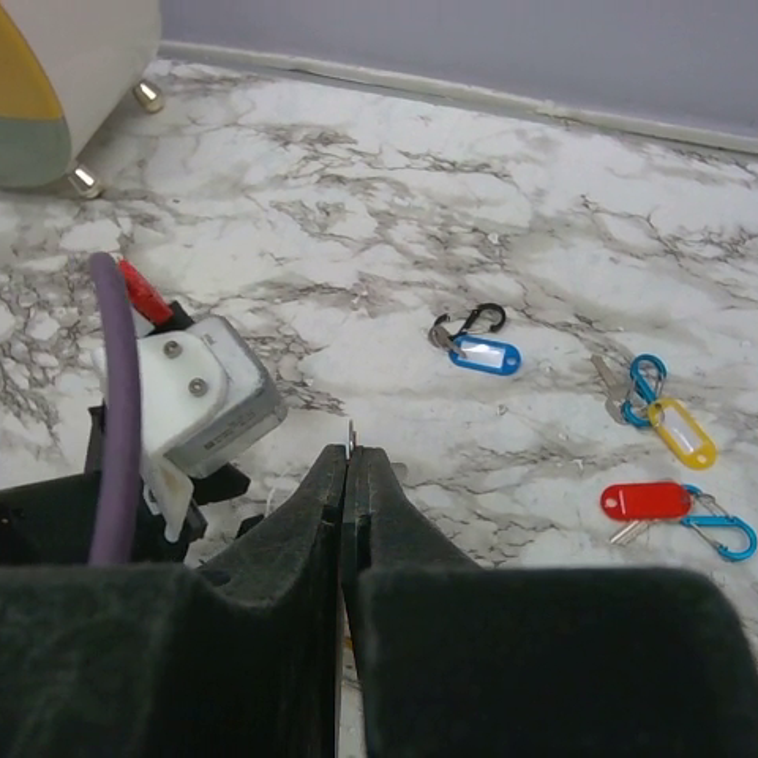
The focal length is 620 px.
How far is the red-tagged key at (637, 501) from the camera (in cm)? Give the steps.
Actual size ≈ 4.9 cm
Endpoints: (600, 503), (690, 499)
Size in the image = √((690 - 600)² + (503 - 499)²) = 90 px
Distance = focal length · actual size / size in the image = 620 · 4.9 / 90 = 33.8 cm
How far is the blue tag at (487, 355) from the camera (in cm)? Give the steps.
Actual size ≈ 4.0 cm
Endpoints: (461, 350), (520, 362)
Size in the image = √((520 - 461)² + (362 - 350)²) = 60 px
Distance = focal length · actual size / size in the image = 620 · 4.0 / 60 = 41.3 cm
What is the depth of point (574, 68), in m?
0.54
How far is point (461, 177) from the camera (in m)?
0.52
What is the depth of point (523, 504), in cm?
36.8
